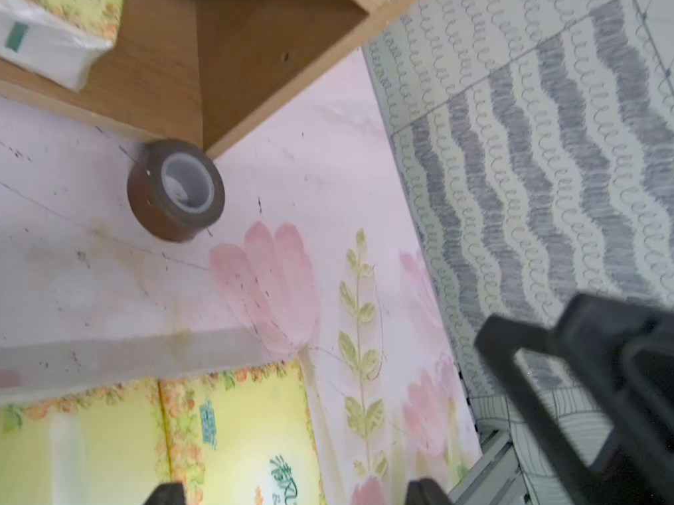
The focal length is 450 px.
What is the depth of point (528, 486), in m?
0.542
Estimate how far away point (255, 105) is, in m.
0.271
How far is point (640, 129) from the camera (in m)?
0.448
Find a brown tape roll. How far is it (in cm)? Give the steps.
Location: (173, 182)
Opposite edges: (135, 214), (212, 162)
Size in pixels = √((212 - 135)² + (214 - 162)²) = 93 px
Real size ≈ 5.9 cm
Distance = focal length × real size / size in pixels = 450 × 5.9 / 93 = 28.5 cm
